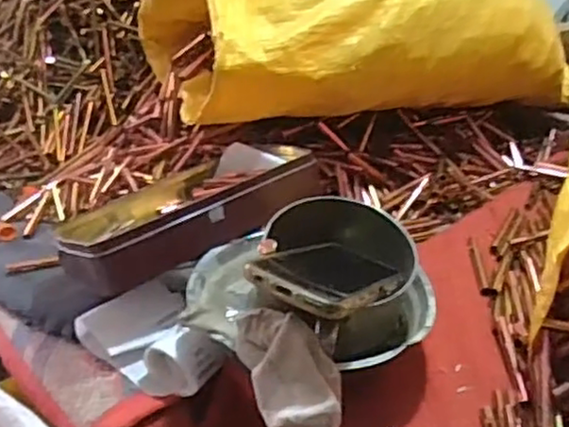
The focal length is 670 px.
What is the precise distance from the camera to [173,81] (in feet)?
2.930

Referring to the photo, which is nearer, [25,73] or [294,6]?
[294,6]

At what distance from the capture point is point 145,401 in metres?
0.569

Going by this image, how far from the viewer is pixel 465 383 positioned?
0.555 metres

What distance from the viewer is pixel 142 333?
0.620 m

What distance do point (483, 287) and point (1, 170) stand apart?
683mm

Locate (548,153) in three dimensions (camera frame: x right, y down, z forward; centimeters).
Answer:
(36.3, -8.2, 91.0)

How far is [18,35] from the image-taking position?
1.043m

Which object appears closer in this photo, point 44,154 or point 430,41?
point 430,41

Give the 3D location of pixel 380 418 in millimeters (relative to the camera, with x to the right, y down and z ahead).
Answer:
(75, 159, 524)

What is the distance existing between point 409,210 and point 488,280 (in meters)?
0.177

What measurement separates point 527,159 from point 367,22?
0.328 metres

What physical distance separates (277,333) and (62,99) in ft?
2.182

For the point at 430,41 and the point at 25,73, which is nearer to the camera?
the point at 430,41

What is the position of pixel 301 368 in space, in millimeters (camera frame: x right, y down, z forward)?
(12, 107, 464)

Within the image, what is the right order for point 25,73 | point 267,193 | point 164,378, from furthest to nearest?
point 25,73 → point 267,193 → point 164,378

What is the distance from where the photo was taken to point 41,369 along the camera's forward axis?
2.070ft

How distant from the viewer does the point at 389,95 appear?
2.656 feet

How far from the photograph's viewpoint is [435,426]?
1.721 feet

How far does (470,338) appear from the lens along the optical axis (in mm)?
598

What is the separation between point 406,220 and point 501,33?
26.2 centimetres

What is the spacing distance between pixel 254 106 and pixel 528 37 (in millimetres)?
374

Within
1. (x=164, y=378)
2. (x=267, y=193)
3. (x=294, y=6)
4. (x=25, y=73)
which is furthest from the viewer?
(x=25, y=73)
